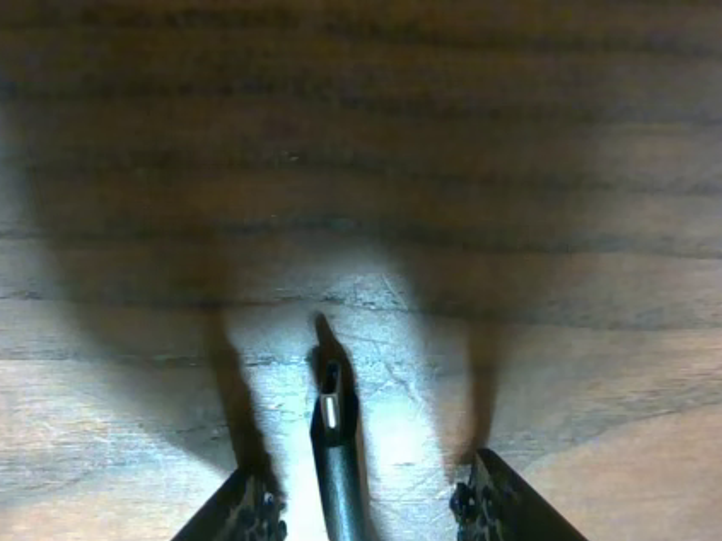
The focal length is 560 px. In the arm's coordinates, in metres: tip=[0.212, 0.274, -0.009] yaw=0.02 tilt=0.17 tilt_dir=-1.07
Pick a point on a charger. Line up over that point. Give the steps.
Charger: pixel (335, 434)
Going straight down, the gripper lands at: (346, 503)
Error right in the picture ≈ -0.002 m
Error up in the picture ≈ 0.016 m
Picture right, in the arm's axes = (cos(yaw), sin(yaw)) = (cos(0.02), sin(0.02)) = (1.000, 0.020)
Picture up, in the arm's axes = (-sin(yaw), cos(yaw)) = (-0.020, 1.000)
Move = error right × picture right + error up × picture up = -0.002 × (1.000, 0.020) + 0.016 × (-0.020, 1.000) = (-0.002, 0.016) m
Goal = tip + move = (0.212, 0.274) + (-0.002, 0.016) = (0.210, 0.290) m
Distance to move = √((-0.002)² + 0.016²) = 0.016 m
Lined up already (within 0.02 m)? 0.016 < 0.02, so yes
